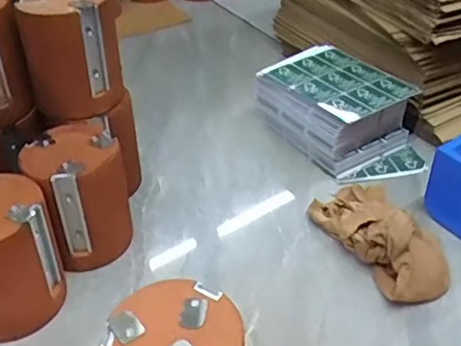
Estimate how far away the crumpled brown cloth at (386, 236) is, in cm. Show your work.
Endpoints: (337, 191), (439, 297)
Real size ~ 12.9 cm
Size in the image = sqrt((439 - 337)**2 + (297 - 191)**2) = 147 px
Focal length ~ 560 px
Depth = focal length * real size / size in the image = 560 * 12.9 / 147 = 49.1 cm
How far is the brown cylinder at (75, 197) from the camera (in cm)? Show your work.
Endpoints: (56, 126), (116, 259)
Real size ~ 12.5 cm
Size in the image = sqrt((116 - 56)**2 + (259 - 126)**2) = 146 px
Depth = focal length * real size / size in the image = 560 * 12.5 / 146 = 47.9 cm
